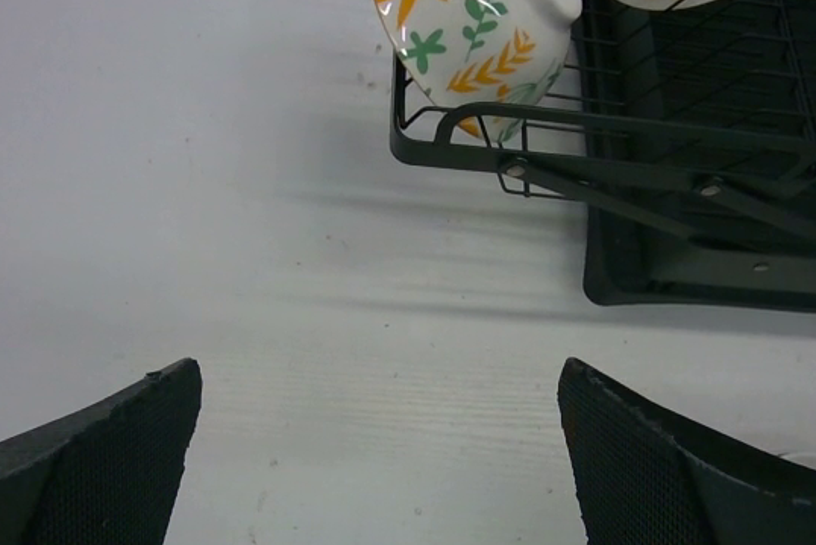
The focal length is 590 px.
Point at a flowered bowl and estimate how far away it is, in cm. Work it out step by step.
Pixel: (478, 9)
Edge pixels: (382, 21), (574, 21)
Span in pixels = 574 - 382 = 192 px
Real span ≈ 8.5 cm
Distance from the camera = focal length × real span / span in pixels = 590 × 8.5 / 192 = 26.1 cm
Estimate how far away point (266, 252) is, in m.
0.40
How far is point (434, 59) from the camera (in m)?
0.25
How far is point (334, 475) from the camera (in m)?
0.36
